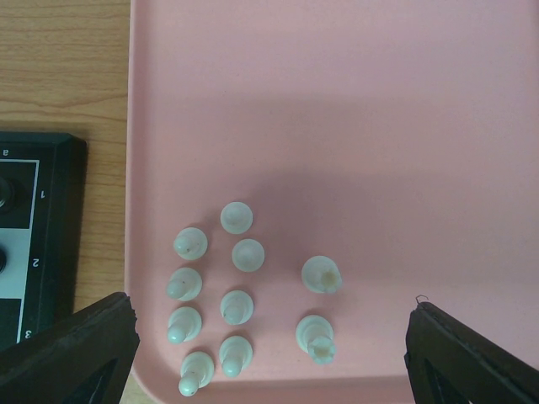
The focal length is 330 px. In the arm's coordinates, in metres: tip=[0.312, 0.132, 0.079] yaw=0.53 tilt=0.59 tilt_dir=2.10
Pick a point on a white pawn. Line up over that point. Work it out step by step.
White pawn: pixel (197, 370)
Going straight down, the gripper lands at: (273, 290)
Offset right in the image ≈ -0.034 m
Offset up in the image ≈ -0.034 m
Image right, in the arm's axes = (cos(yaw), sin(yaw)) = (cos(0.53), sin(0.53)) = (0.863, 0.506)
Image up, in the arm's axes = (-sin(yaw), cos(yaw)) = (-0.506, 0.863)
Move = offset right × image right + offset up × image up = -0.034 × (0.863, 0.506) + (-0.034) × (-0.506, 0.863) = (-0.012, -0.047) m
Target = tip + move = (0.312, 0.132) + (-0.012, -0.047) = (0.300, 0.085) m
Length of the move = √((-0.012)² + (-0.047)²) = 0.049 m
Already lined up (within 0.02 m)? 0.049 ≥ 0.02, so no
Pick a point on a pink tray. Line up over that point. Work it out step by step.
Pink tray: pixel (371, 126)
Going straight down, the gripper lands at: (273, 290)
Offset right in the image ≈ 0.050 m
Offset up in the image ≈ 0.084 m
Image right, in the arm's axes = (cos(yaw), sin(yaw)) = (cos(0.53), sin(0.53)) = (0.863, 0.506)
Image up, in the arm's axes = (-sin(yaw), cos(yaw)) = (-0.506, 0.863)
Move = offset right × image right + offset up × image up = 0.050 × (0.863, 0.506) + 0.084 × (-0.506, 0.863) = (0.001, 0.098) m
Target = tip + move = (0.312, 0.132) + (0.001, 0.098) = (0.313, 0.230) m
Length of the move = √(0.001² + 0.098²) = 0.098 m
Already lined up (within 0.02 m)? 0.098 ≥ 0.02, so no
